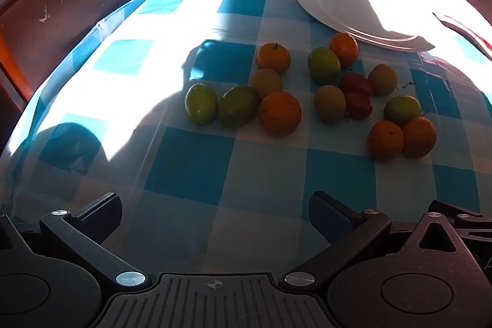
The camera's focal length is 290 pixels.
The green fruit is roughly 2.5 centimeters across.
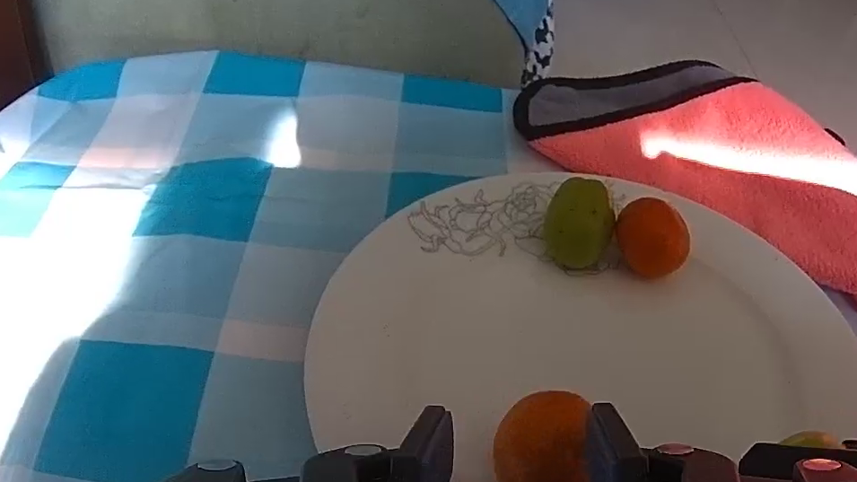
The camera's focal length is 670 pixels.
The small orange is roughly 3.0 centimeters across.
